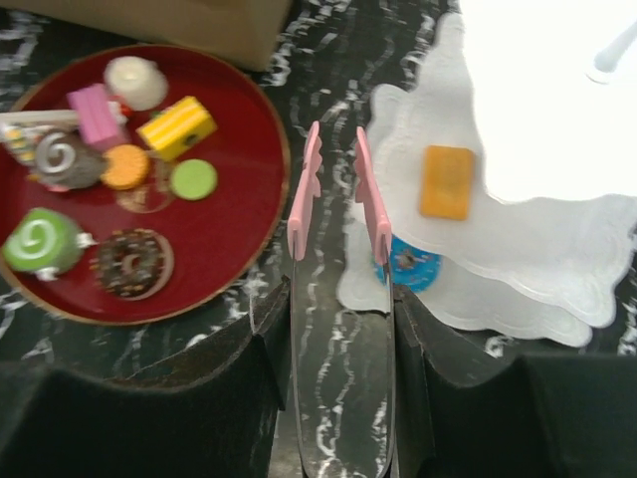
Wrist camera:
From the camera's view, the space between the green round cookie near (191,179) and the blue donut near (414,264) lies on which side of the green round cookie, right or left? right
Swinging the camera to the left, is the green round cookie lost from view earlier or later than the middle of the current shot? later
Would nudging the camera rightward bring the red round tray near (218,228) closer to the middle of the view? no
Splitting the photo down the middle, which half would be safe to throw away if the part of the red round tray near (218,228) is needed, left or right? right
